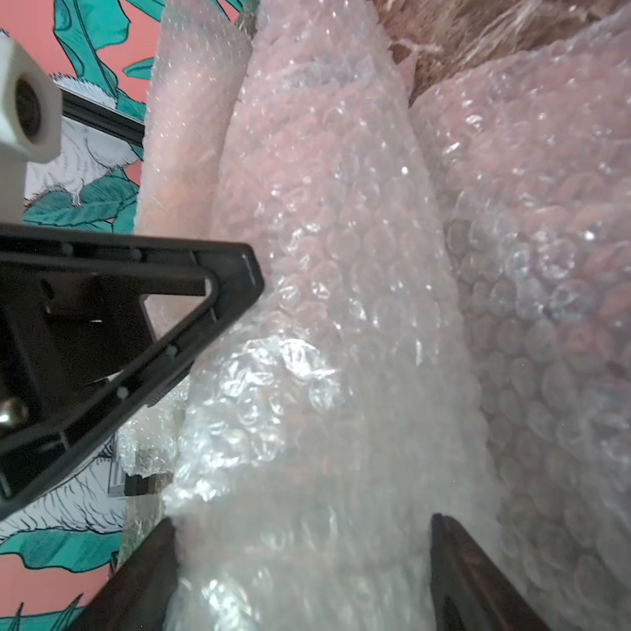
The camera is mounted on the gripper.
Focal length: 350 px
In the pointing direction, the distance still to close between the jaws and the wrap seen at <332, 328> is 2cm.
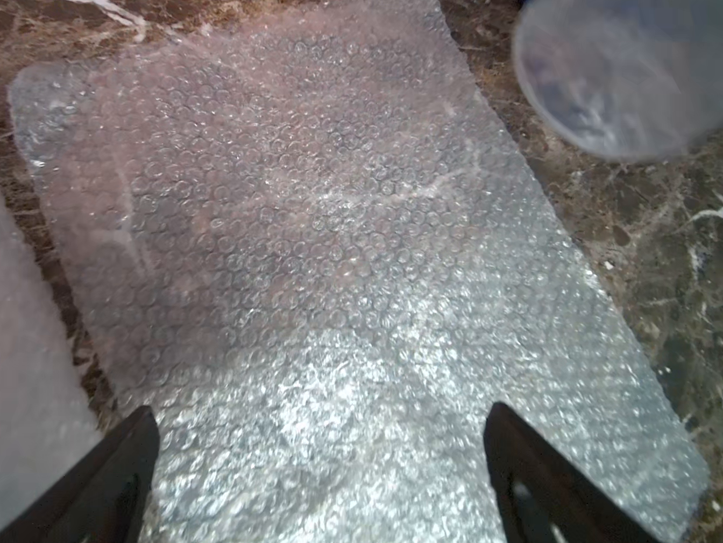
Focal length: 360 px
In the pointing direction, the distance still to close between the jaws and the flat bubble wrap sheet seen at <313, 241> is 13cm.
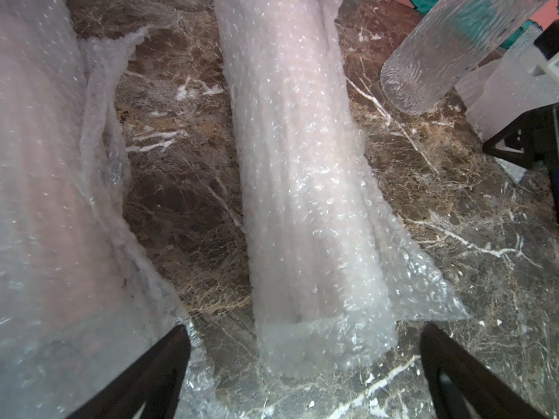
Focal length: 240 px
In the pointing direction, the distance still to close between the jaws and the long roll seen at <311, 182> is 7cm.
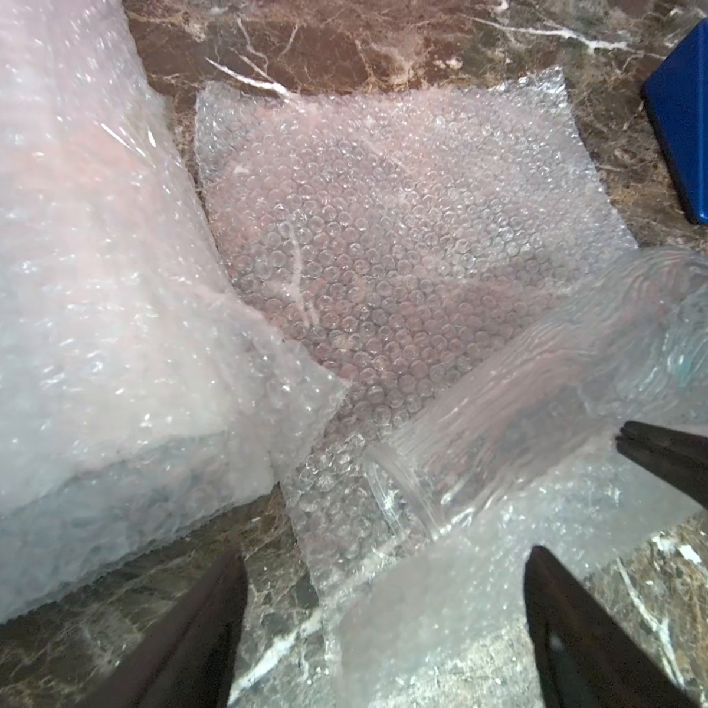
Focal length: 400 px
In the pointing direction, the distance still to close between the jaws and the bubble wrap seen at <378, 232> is 20cm.
